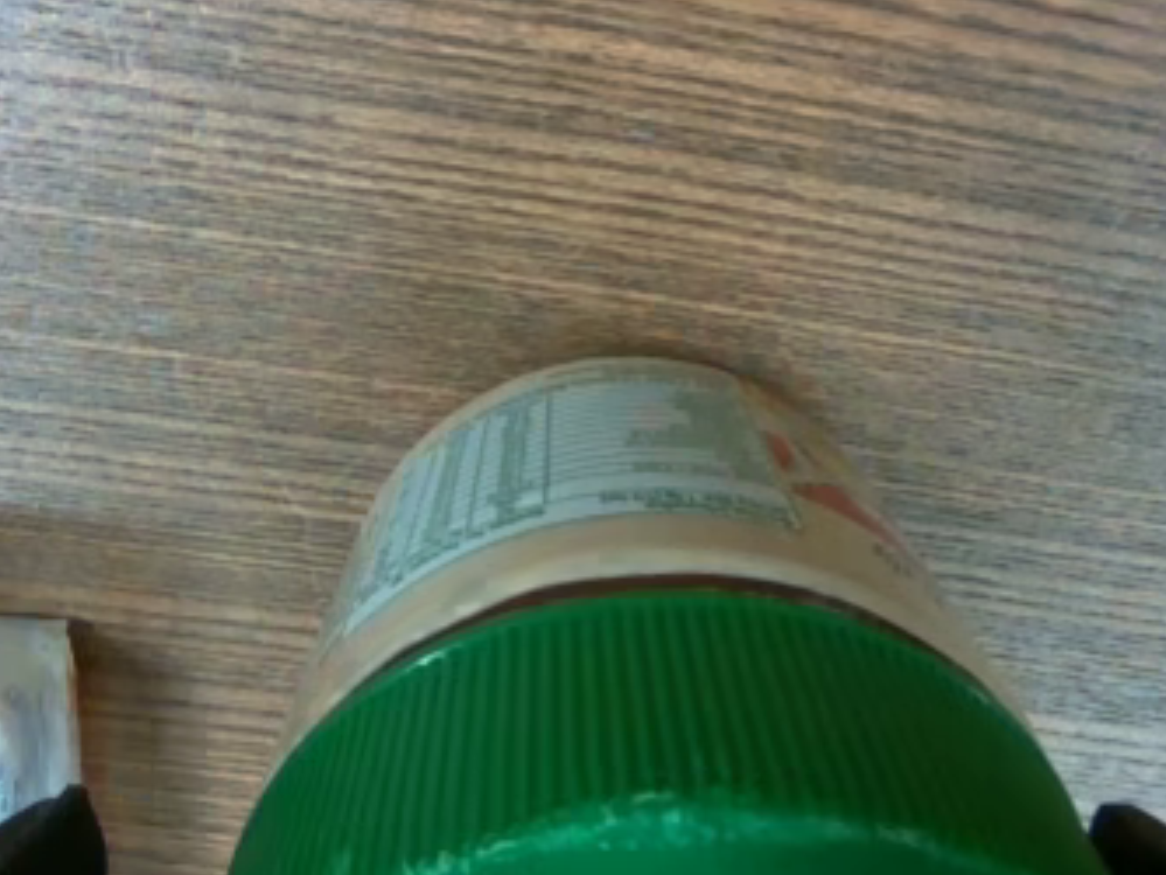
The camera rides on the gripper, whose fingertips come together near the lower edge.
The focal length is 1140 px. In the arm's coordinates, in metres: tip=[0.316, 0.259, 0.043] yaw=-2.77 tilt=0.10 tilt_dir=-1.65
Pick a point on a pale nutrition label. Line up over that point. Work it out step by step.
Pale nutrition label: at (635, 439)
Where the gripper would land: (569, 574)
Gap right in the picture ~ 0.006 m
Gap up in the picture ~ 0.028 m
Picture right, in the arm's axes = (cos(yaw), sin(yaw)) = (cos(-2.77), sin(-2.77)) = (-0.932, -0.363)
Picture up, in the arm's axes = (-sin(yaw), cos(yaw)) = (0.363, -0.932)
Move = gap right * picture right + gap up * picture up = 0.006 * (-0.932, -0.363) + 0.028 * (0.363, -0.932) = (0.005, -0.028) m
Target = tip + move = (0.316, 0.259) + (0.005, -0.028) = (0.321, 0.231) m
Distance to move = sqrt(0.005**2 + (-0.028)**2) = 0.028 m
Lined up to begin with (within 0.02 m)? 0.028 >= 0.02, so no
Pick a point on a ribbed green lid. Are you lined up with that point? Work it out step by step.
Ribbed green lid: at (663, 834)
Where the gripper would land: (569, 574)
Gap right in the picture ~ 0.004 m
Gap up in the picture ~ 0.024 m, ignoring height (the point only appears below the landing spot because of the viewpoint)
Picture right, in the arm's axes = (cos(yaw), sin(yaw)) = (cos(-2.77), sin(-2.77)) = (-0.932, -0.363)
Picture up, in the arm's axes = (-sin(yaw), cos(yaw)) = (0.363, -0.932)
Move = gap right * picture right + gap up * picture up = 0.004 * (-0.932, -0.363) + 0.024 * (0.363, -0.932) = (0.005, -0.024) m
Target = tip + move = (0.316, 0.259) + (0.005, -0.024) = (0.321, 0.235) m
Distance to move = sqrt(0.005**2 + (-0.024)**2) = 0.025 m
Lined up (within 0.02 m)? 0.025 >= 0.02, so no
